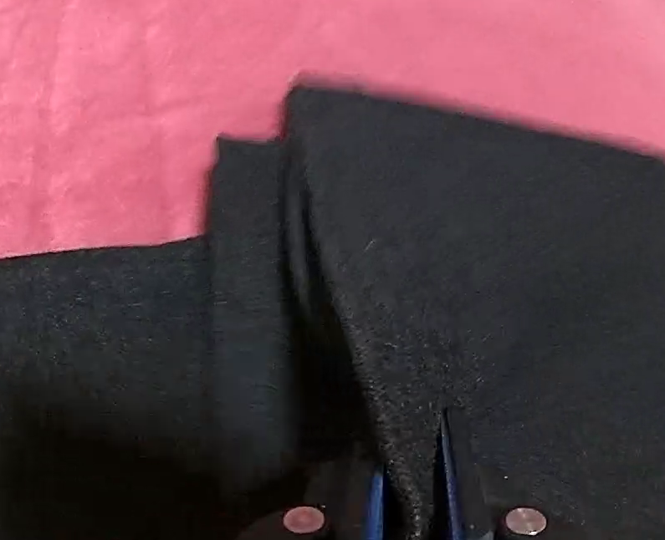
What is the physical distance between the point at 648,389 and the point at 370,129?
0.164m

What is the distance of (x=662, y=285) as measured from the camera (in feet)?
0.713

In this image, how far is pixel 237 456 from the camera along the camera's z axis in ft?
0.451

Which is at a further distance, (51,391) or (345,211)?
(345,211)

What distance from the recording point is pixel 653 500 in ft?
0.515

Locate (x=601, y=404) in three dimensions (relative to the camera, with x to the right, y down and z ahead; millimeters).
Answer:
(102, 52, 173)

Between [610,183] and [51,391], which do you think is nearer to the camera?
[51,391]

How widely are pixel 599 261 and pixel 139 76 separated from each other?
22.5cm

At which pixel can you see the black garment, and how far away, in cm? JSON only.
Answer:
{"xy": [498, 270], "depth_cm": 19.1}

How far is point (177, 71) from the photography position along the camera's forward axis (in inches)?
8.62

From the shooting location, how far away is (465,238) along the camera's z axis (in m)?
0.194

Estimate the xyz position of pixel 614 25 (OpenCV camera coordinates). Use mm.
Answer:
(305, -281, 468)

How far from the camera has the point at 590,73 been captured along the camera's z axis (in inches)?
14.31

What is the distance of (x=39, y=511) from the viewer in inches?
4.55

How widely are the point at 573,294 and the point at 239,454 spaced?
5.74 inches

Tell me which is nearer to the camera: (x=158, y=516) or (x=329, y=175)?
(x=158, y=516)

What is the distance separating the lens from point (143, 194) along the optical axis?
0.178m

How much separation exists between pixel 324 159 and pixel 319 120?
0.079 ft

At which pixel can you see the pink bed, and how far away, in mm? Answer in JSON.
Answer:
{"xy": [79, 53], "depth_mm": 209}
